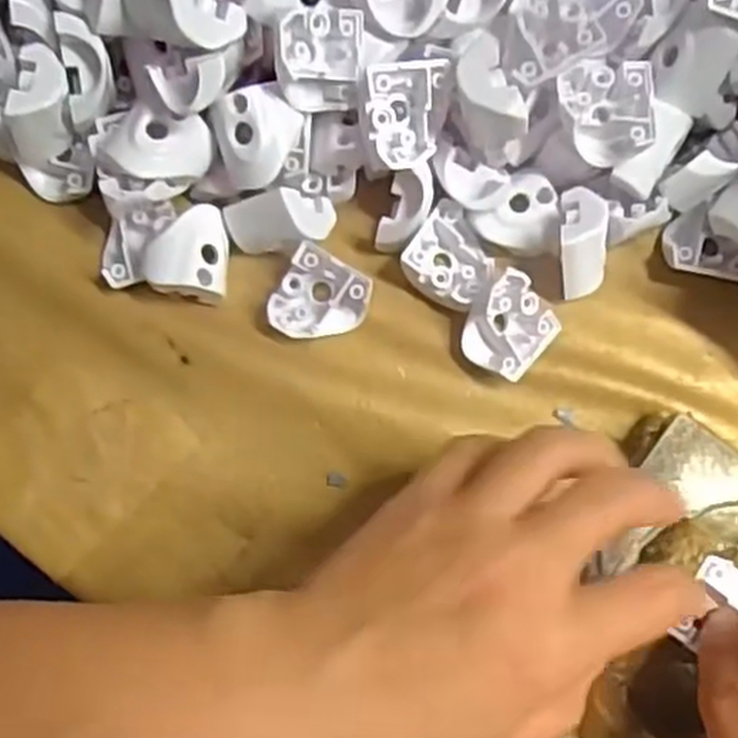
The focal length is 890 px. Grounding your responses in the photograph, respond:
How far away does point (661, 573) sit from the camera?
232 millimetres

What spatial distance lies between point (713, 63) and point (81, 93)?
217 millimetres

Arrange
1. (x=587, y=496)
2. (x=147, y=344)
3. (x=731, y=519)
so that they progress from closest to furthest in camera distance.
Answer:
(x=587, y=496) → (x=731, y=519) → (x=147, y=344)

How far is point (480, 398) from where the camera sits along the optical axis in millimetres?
326

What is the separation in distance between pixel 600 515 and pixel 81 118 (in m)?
0.223

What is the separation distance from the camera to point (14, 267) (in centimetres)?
34.1

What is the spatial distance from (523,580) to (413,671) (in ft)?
0.118

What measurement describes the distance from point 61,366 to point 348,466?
11.2 centimetres

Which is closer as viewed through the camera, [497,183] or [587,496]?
[587,496]

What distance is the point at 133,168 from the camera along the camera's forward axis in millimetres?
309

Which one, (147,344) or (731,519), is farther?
(147,344)

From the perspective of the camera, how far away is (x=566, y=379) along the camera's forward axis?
32.6 centimetres

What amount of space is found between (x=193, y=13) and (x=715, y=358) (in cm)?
21.7

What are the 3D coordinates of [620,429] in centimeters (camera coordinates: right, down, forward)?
(9.3, 2.3, 32.8)

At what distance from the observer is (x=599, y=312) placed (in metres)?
0.334

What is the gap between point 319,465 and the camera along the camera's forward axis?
1.055 feet

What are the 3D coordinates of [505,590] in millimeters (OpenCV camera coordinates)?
(34, 56, 220)

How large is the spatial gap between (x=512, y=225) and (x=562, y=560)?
144 mm

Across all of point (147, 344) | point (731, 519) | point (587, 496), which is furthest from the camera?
point (147, 344)

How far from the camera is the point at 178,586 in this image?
0.315 meters

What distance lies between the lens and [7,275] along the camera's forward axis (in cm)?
34.1

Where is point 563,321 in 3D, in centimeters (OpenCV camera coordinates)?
(7.3, -1.7, 33.3)

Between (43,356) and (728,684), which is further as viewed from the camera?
(43,356)
